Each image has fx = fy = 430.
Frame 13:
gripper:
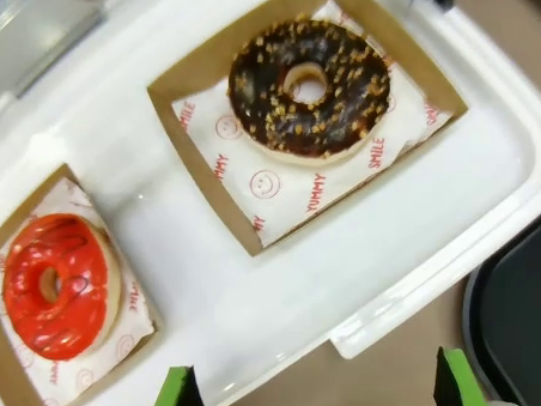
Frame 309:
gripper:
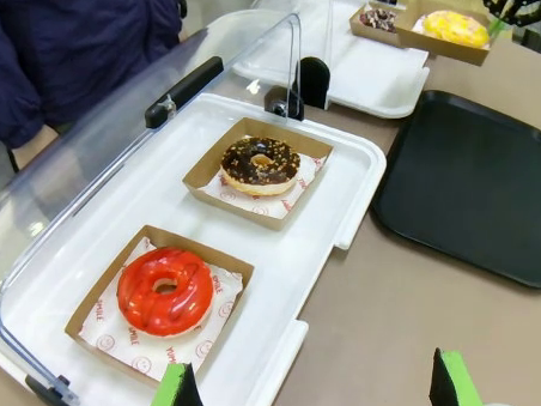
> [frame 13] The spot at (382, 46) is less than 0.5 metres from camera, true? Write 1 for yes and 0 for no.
1
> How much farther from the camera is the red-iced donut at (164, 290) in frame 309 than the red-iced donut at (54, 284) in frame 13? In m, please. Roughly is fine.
0.14 metres
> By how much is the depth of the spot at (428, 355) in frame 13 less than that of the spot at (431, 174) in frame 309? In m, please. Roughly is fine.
0.33 metres
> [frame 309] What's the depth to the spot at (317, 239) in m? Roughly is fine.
0.48 metres
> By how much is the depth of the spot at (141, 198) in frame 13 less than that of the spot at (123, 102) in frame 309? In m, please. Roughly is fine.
0.04 metres
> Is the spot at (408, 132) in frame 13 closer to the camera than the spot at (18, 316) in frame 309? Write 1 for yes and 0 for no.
1
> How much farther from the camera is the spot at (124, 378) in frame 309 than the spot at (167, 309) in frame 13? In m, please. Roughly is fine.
0.10 metres
